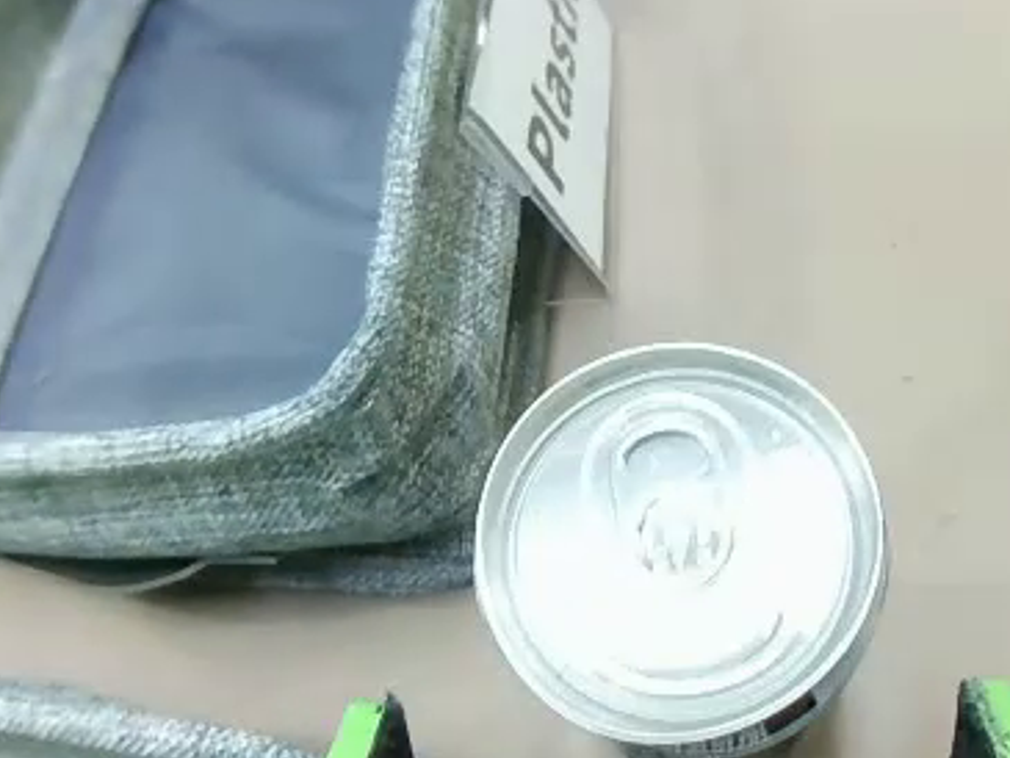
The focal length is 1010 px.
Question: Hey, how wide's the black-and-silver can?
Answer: It's about 5.5 centimetres across.

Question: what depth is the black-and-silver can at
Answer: About 12.9 centimetres from the camera.

